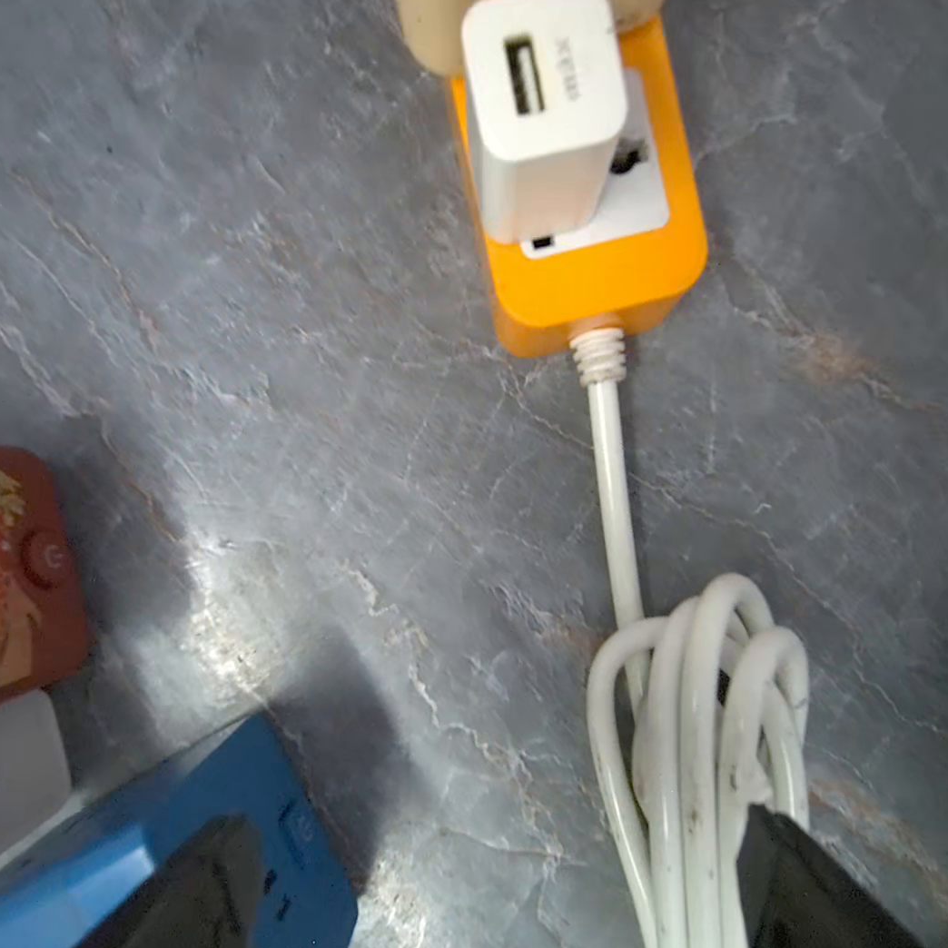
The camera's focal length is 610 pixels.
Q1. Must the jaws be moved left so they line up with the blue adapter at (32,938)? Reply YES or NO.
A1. YES

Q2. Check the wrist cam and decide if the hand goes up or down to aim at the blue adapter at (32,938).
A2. down

